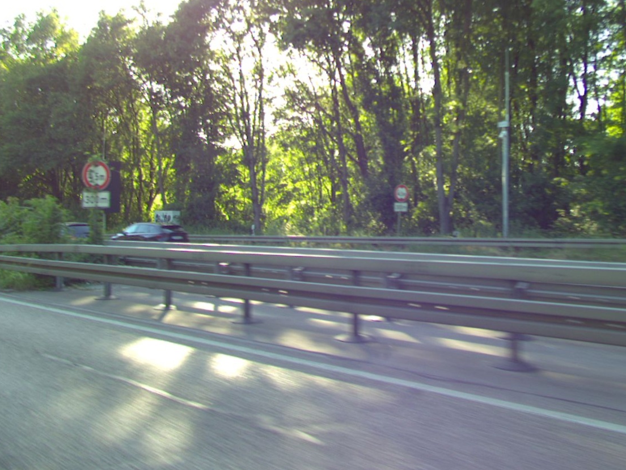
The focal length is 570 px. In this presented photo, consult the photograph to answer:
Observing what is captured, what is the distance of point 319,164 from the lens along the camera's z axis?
124 feet

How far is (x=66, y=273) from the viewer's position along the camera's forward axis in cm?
1138

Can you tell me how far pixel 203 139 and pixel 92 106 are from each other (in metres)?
14.7

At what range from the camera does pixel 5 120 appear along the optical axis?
167 ft

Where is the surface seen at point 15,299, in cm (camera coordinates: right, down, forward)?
(-604, 128, 1154)

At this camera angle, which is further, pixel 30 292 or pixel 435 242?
pixel 435 242

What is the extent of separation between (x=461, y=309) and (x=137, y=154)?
44734 mm

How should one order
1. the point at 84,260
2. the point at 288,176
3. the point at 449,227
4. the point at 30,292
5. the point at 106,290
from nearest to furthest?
the point at 106,290, the point at 30,292, the point at 84,260, the point at 449,227, the point at 288,176

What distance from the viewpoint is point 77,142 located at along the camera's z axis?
42.1m

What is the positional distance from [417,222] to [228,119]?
19.4 m

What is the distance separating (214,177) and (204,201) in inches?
189

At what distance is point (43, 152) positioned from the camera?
4343 cm

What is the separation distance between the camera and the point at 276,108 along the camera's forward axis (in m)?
39.6

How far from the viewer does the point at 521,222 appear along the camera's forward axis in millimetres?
25367

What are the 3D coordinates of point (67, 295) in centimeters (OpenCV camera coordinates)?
(-527, 125, 1216)

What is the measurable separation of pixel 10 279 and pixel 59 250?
1536mm

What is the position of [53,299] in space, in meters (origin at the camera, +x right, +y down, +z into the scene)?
(-5.27, 1.26, 11.52)

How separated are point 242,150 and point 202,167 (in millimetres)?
4139

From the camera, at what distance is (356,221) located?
35.1 m

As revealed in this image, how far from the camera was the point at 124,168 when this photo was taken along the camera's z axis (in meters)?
44.9

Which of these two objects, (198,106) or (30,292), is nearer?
(30,292)

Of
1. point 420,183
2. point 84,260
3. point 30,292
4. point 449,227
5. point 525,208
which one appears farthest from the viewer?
point 420,183
